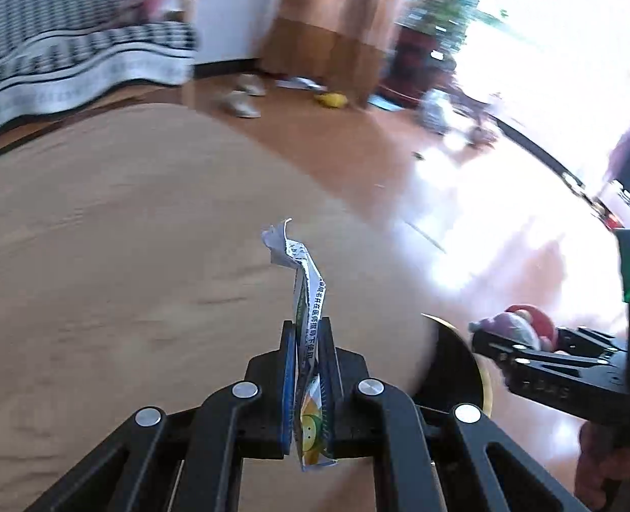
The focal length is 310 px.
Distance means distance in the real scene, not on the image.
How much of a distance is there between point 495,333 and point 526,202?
6.024ft

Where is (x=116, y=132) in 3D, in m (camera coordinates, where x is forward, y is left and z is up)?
(0.326, 0.259, 0.162)

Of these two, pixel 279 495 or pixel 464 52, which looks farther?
pixel 464 52

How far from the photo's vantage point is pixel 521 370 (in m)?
0.133

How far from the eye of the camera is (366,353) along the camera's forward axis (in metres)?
0.209

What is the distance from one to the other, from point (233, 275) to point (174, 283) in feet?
0.146

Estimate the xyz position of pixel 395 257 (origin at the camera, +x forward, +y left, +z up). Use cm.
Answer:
(28.1, -7.4, -0.1)

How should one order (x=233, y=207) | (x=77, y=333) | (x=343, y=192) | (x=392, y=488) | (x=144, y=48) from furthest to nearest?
(x=343, y=192), (x=144, y=48), (x=233, y=207), (x=77, y=333), (x=392, y=488)

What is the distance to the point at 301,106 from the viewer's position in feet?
5.229

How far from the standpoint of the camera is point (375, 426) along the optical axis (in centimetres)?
6.8

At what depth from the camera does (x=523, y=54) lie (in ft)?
6.343

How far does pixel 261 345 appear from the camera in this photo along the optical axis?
0.196 metres

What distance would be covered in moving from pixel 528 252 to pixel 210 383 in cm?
146.7

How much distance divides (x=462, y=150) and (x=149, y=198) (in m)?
1.964

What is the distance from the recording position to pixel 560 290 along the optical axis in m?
1.082

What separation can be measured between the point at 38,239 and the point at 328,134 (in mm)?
1378

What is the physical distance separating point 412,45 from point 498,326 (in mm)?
2292

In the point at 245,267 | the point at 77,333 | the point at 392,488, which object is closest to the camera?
the point at 392,488

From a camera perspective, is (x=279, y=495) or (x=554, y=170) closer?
(x=279, y=495)

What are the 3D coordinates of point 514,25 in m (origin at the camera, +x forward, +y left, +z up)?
(1.788, -1.850, 2.076)

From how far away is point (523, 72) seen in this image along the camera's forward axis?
205.2 centimetres

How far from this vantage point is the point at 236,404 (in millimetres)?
70

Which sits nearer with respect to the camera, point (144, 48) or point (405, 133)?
point (144, 48)
